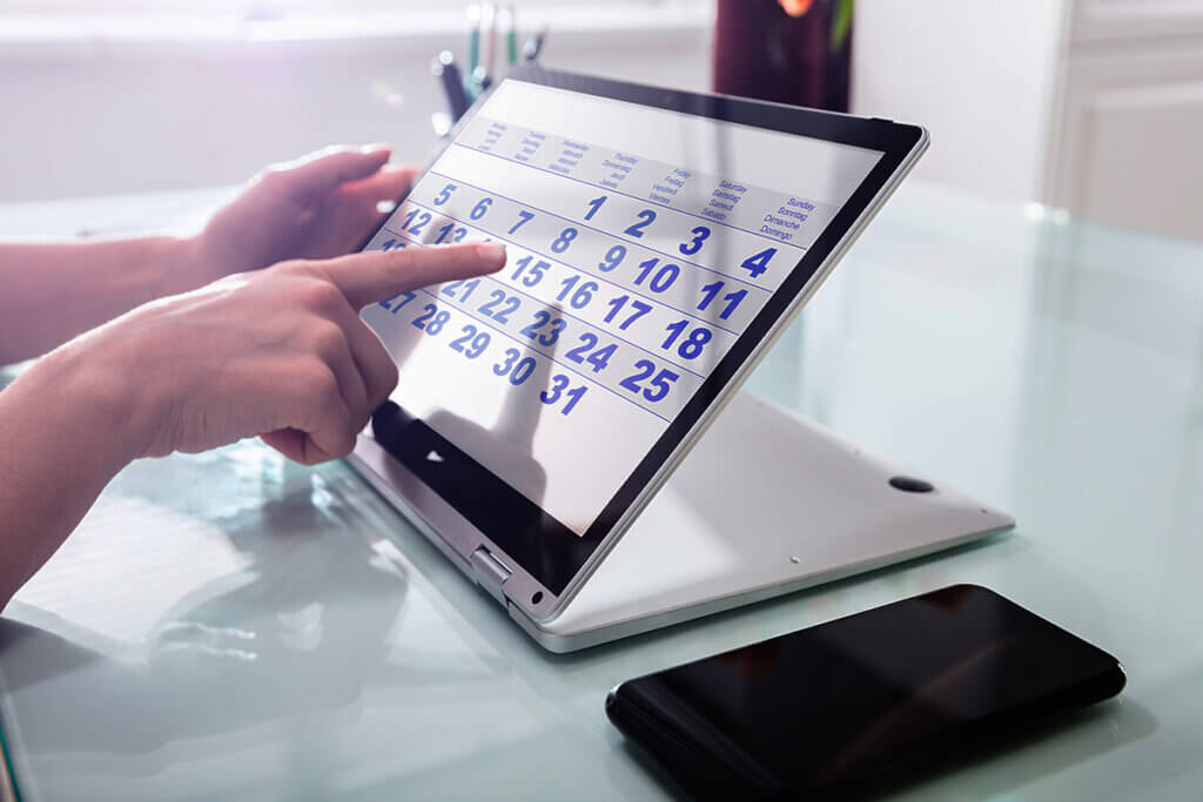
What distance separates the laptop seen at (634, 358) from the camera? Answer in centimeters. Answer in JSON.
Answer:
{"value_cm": 67.5}
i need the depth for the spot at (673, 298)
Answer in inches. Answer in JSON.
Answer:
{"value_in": 26.6}
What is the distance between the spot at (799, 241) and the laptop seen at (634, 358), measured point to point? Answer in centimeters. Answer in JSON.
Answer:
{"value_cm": 7.8}
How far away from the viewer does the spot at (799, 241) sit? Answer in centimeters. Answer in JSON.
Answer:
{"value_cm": 65.6}
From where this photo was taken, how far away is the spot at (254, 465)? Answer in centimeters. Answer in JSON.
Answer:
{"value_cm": 79.2}
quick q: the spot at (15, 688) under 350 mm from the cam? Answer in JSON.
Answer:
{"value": false}
